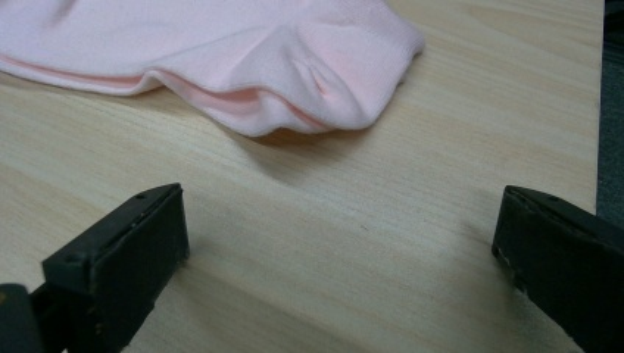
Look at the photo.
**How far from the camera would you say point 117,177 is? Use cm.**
about 10.9 centimetres

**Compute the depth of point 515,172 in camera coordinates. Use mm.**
about 110 millimetres

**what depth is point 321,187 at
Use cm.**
about 10.7 centimetres

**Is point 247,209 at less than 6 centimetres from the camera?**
no

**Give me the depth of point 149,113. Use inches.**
about 4.8 inches

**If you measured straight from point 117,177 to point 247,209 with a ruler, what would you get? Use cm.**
about 4.7 centimetres

